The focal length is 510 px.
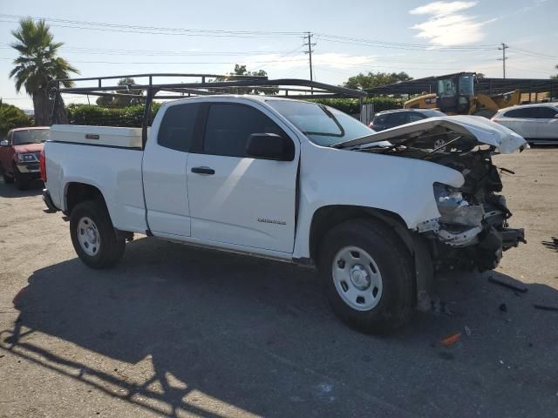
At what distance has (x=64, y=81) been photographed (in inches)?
263

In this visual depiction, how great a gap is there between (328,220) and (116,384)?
2.12 m

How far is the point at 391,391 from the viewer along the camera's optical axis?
11.1 ft

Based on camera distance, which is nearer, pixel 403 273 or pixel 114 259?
pixel 403 273

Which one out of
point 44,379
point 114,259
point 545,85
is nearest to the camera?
point 44,379

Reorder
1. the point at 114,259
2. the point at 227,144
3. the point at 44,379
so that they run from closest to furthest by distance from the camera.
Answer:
the point at 44,379 < the point at 227,144 < the point at 114,259

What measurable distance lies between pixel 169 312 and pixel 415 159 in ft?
8.78

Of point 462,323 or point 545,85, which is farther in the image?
point 545,85

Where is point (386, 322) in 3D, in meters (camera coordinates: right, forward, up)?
(0.85, 4.03, -0.90)

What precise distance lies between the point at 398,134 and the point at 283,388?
222cm

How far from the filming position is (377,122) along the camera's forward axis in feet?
62.3

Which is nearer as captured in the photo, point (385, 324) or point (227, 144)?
point (385, 324)

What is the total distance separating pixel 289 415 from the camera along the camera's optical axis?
3.16m

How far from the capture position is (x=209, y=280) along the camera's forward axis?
575 centimetres

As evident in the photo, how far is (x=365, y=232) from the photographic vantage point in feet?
13.3

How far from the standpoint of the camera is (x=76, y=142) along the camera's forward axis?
630 centimetres

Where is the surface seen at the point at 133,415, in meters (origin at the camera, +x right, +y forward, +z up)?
(-0.92, 3.22, -1.31)

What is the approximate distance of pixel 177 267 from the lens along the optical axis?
20.6ft

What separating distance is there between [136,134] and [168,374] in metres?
2.99

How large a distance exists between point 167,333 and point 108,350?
0.51 meters

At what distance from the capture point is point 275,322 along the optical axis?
4.55 m

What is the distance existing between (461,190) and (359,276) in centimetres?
114

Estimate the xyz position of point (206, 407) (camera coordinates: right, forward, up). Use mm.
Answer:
(-467, 3277, -1279)
